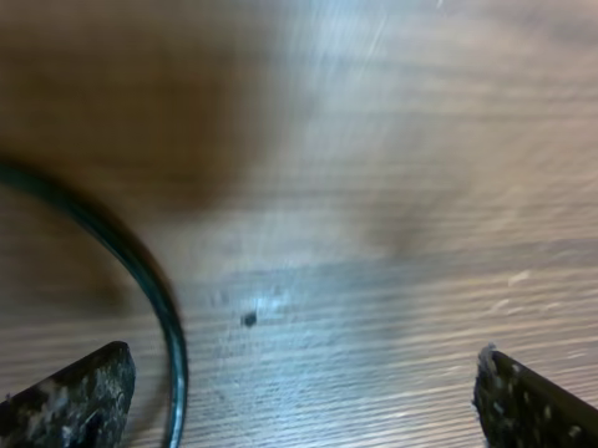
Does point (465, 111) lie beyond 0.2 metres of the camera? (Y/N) N.
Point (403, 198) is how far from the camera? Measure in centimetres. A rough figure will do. 11 centimetres.
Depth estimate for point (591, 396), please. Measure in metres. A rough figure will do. 0.16 metres.
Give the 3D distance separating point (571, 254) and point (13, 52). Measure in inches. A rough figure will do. 6 inches.
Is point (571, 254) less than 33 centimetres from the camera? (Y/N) Y.
